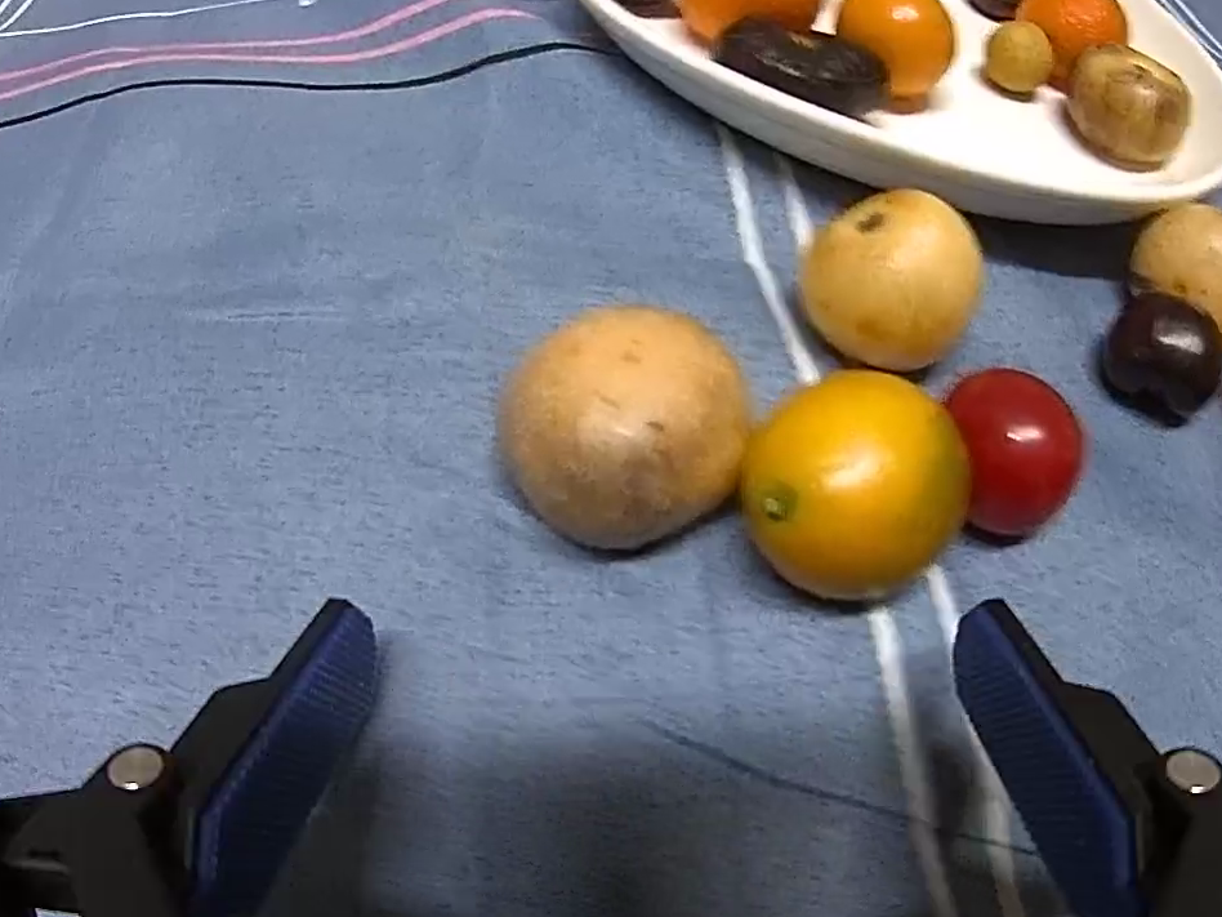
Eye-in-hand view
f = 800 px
Q1. Which would survive longer if the image were gradually cropped from the right: the pale yellow fruit at <891, 280> or the round tan fruit at <624, 428>?
[A] the round tan fruit [B] the pale yellow fruit
A1. A

Q2. Suppose the round tan fruit at <624, 428> is centered in the frame; which way should the camera turn to center the red tomato at <1017, 454> instead, left or right?
[A] left [B] right
A2. B

